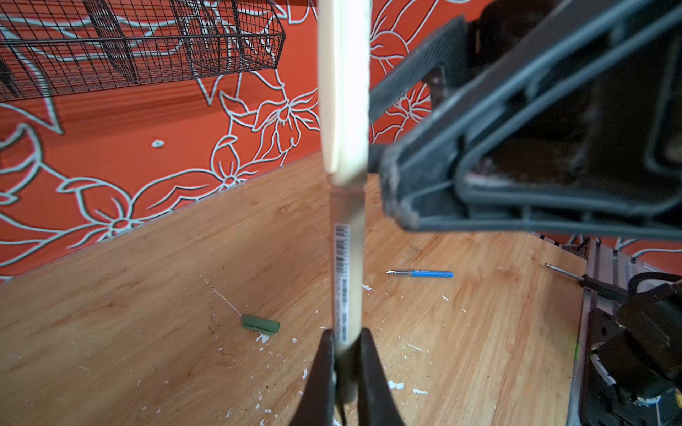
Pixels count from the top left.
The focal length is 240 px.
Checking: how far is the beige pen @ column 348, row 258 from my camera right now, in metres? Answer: Somewhere near 0.078 m.
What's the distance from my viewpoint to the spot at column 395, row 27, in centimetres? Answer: 66.4 cm, roughly.
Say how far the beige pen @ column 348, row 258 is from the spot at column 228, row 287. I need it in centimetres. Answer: Somewhere around 40.0 cm.
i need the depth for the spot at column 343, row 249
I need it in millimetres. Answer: About 77 mm.
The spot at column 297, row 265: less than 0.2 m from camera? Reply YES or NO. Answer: NO
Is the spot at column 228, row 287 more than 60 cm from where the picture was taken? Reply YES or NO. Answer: NO
